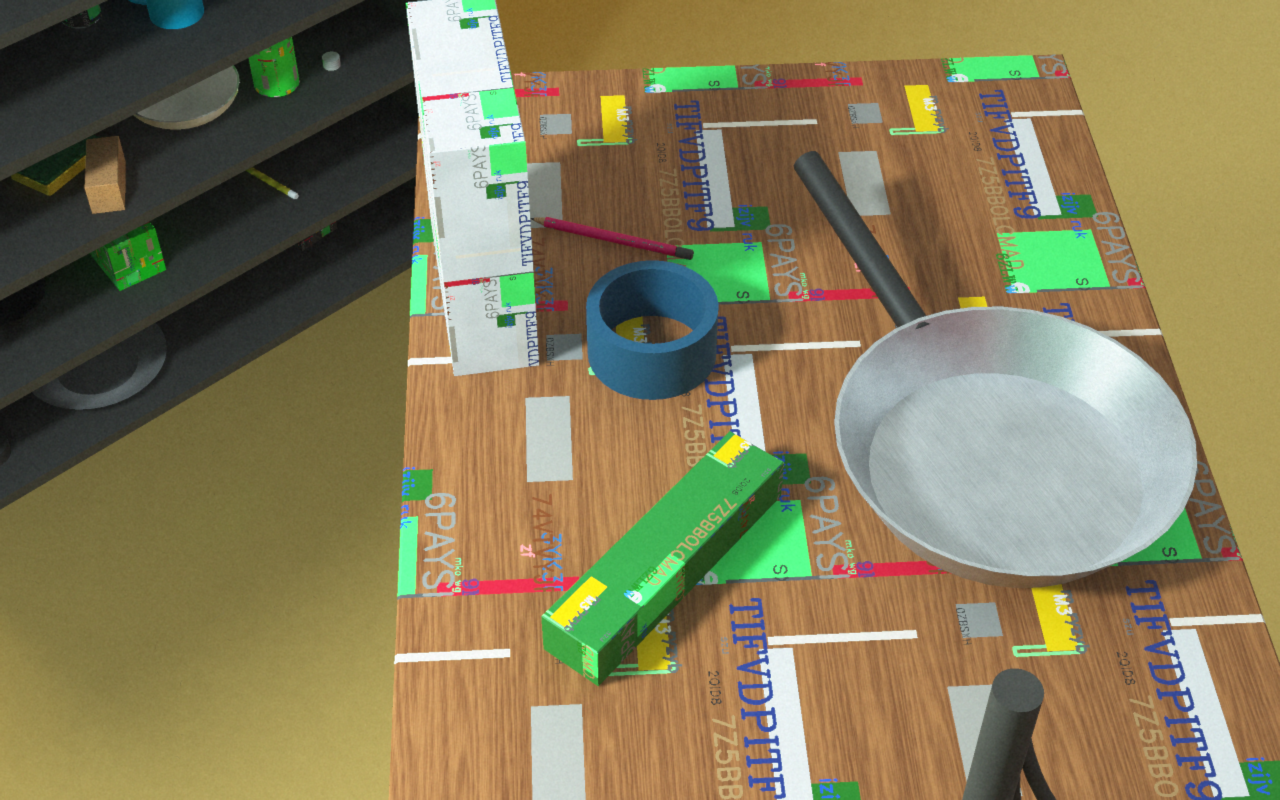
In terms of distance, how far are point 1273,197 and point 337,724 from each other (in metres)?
1.673

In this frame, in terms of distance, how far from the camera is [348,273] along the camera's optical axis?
266.9cm

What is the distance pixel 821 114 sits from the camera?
1.493m

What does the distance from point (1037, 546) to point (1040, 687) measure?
0.581 metres

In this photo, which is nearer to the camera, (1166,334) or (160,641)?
(160,641)

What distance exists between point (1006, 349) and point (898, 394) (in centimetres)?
8.7

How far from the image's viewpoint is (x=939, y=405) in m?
1.264

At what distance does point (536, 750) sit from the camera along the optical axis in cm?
107.9

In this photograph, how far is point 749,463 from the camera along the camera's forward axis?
3.886 feet

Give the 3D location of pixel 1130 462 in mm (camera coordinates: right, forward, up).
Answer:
(338, 1229, -43)

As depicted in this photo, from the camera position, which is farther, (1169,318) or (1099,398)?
(1169,318)

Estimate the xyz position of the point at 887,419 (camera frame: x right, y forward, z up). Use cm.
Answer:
(17.4, 125.5, -1.4)

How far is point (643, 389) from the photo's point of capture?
1.266 metres

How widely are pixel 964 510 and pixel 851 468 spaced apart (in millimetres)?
87

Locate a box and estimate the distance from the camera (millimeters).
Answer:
[661, 558], 1131 millimeters

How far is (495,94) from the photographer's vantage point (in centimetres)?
117.5

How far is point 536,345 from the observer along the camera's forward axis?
128.0 cm

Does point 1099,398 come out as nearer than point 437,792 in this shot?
No

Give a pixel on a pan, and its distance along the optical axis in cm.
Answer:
(1003, 430), 124.8 cm
